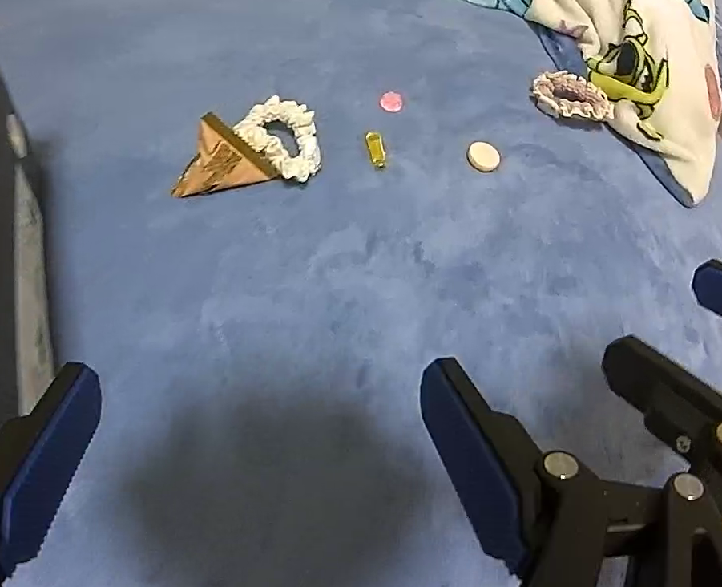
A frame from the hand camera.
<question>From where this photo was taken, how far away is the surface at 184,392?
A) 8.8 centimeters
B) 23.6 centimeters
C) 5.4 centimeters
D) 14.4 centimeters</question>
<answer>B)</answer>
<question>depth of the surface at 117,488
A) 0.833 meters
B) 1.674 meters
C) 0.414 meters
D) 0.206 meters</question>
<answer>D)</answer>
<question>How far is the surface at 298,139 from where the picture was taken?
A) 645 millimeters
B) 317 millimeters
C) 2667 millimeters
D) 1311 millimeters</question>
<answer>B)</answer>
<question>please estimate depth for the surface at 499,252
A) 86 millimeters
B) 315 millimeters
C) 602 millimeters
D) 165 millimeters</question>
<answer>B)</answer>
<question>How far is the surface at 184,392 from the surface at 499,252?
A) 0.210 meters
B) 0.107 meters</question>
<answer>A)</answer>
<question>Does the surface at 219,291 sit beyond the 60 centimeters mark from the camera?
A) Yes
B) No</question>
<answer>B)</answer>
